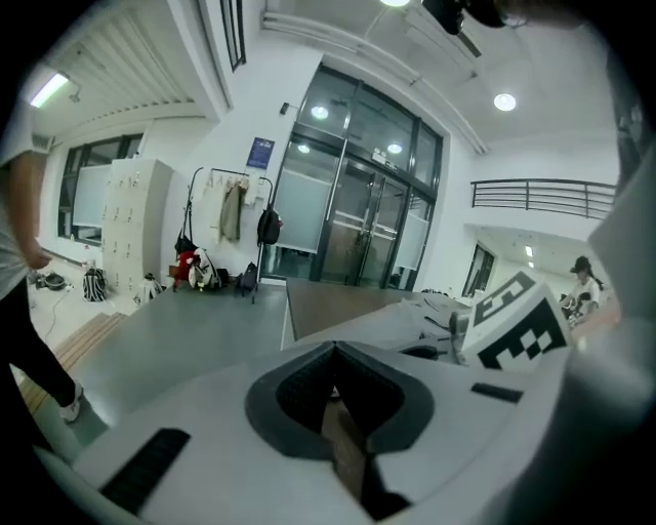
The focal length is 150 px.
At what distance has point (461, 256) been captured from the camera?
3.62 m

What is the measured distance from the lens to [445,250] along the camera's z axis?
10.892 ft

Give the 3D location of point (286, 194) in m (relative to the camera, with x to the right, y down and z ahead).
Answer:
(-0.718, -1.123, 2.313)

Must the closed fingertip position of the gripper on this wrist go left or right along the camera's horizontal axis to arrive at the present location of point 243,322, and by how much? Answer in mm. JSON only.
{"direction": "left", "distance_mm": 857}

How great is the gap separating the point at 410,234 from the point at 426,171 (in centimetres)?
168.9

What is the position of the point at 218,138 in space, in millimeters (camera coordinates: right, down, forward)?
(-1538, -1717, 1492)

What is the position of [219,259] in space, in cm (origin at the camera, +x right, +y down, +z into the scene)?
(-156.3, -5.9, 190.4)

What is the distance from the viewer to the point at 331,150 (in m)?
2.29

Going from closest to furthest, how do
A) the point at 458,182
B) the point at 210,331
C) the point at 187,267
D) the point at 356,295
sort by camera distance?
the point at 356,295
the point at 210,331
the point at 187,267
the point at 458,182

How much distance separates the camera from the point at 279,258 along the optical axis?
2566 millimetres

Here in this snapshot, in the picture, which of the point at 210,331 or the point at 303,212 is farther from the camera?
the point at 303,212

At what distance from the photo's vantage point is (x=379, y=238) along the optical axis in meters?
3.00

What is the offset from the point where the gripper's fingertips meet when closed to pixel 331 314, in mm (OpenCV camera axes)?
(-7, 94, 334)

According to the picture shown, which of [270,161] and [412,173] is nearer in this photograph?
[270,161]

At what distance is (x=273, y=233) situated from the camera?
1.78 metres

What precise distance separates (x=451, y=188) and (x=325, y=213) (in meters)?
3.20

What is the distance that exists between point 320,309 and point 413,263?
3.67m

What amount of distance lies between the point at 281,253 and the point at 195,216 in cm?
140.0

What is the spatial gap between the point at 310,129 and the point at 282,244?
1.98 metres

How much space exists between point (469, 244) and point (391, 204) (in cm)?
305.3

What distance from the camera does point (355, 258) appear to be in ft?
9.68

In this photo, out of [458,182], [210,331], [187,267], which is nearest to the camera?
[210,331]

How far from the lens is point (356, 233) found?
9.274 feet

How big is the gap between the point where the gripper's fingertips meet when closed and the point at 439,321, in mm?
605

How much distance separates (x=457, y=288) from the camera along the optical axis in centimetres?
389.0

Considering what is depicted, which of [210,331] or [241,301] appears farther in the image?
[241,301]

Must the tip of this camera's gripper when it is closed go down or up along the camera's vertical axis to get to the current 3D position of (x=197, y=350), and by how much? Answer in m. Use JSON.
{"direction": "down", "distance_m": 0.577}
